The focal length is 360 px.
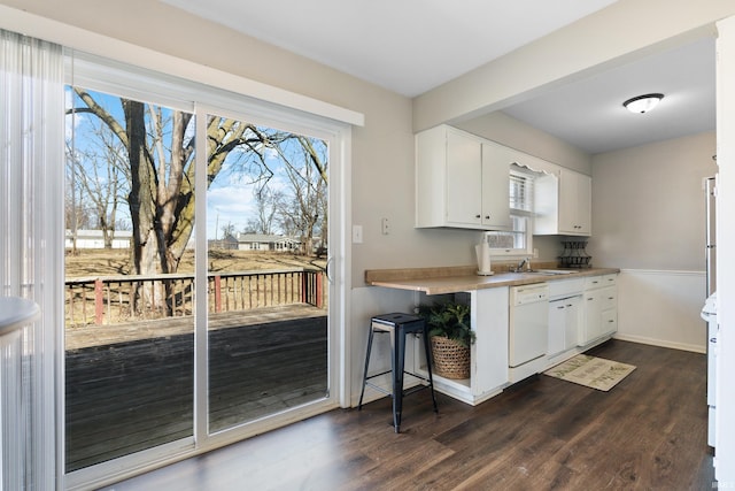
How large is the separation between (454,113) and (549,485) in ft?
7.65

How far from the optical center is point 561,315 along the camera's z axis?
344cm

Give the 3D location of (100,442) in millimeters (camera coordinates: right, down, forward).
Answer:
(-1414, 1040, 1910)

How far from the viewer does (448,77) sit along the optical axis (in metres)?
2.64

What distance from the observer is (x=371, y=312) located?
8.89ft

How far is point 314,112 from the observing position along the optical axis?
7.55ft

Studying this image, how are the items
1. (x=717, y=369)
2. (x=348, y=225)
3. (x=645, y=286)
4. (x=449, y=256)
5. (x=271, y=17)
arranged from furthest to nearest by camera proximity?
(x=645, y=286)
(x=449, y=256)
(x=348, y=225)
(x=271, y=17)
(x=717, y=369)

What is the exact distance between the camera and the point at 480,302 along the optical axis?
250cm

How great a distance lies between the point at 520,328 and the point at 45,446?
2872 millimetres

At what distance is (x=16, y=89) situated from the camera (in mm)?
1431

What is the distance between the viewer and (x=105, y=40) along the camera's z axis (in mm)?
1612

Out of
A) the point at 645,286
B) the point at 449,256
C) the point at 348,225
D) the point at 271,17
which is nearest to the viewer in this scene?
the point at 271,17

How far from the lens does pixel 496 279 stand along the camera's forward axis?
281 centimetres

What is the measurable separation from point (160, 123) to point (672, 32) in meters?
2.54

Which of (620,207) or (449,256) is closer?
(449,256)

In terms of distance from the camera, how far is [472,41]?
2184mm

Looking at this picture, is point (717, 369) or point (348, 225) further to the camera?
point (348, 225)

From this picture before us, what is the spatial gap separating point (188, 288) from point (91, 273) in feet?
1.46

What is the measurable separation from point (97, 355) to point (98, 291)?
13.9 inches

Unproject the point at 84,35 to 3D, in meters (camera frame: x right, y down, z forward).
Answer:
(-1.22, -0.91, 1.56)

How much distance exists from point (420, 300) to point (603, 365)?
78.4 inches

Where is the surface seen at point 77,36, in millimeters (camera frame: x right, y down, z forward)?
(-1239, -893, 1541)

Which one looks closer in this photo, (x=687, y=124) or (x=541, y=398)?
(x=541, y=398)
